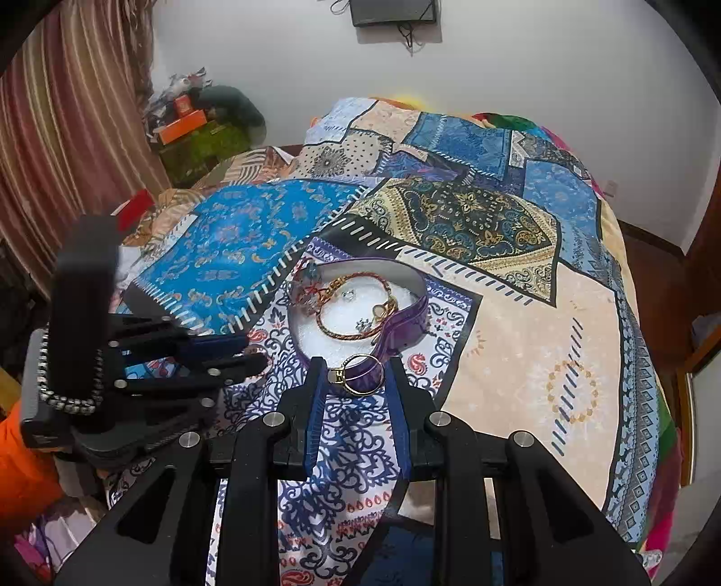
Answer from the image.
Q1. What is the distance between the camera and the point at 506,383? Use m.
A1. 0.175 m

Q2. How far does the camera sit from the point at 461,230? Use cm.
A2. 27.1 cm

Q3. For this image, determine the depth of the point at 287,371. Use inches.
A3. 7.5 in

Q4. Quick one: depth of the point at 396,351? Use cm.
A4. 19.1 cm

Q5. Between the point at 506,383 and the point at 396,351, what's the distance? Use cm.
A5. 8.7 cm

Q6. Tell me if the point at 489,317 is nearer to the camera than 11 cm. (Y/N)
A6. N

